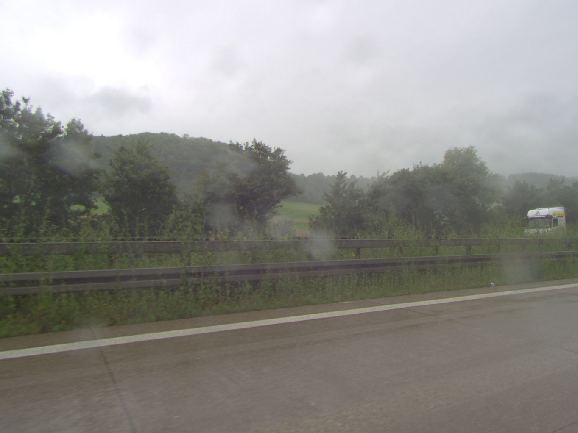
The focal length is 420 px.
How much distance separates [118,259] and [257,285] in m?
2.48

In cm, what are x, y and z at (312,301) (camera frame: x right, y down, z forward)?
(44, 157, 797)

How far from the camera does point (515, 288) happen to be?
9.80 meters

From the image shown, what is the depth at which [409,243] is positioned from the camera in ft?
33.3

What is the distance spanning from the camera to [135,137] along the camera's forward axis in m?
31.0

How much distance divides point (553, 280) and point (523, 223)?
4.11 meters

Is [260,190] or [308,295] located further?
[260,190]

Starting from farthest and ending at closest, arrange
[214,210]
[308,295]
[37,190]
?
[214,210] > [37,190] > [308,295]

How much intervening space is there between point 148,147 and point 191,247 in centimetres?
2452

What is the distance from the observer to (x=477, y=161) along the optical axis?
5366 cm

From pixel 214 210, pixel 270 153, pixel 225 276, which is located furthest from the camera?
pixel 270 153

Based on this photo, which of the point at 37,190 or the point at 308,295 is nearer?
the point at 308,295

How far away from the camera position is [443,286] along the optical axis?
389 inches

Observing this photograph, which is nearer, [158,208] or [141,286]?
[141,286]

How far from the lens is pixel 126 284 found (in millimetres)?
6514

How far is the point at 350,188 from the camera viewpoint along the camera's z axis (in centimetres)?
3898

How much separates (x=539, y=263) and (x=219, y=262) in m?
9.86

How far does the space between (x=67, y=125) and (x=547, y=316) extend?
27.7m

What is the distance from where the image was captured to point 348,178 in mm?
38754

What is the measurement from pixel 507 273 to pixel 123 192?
24225 mm

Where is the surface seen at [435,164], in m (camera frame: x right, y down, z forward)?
(15.65, -5.33, 45.09)

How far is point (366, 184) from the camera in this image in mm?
46633

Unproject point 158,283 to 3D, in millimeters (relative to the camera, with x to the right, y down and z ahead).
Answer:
(-2175, 1069, 6872)
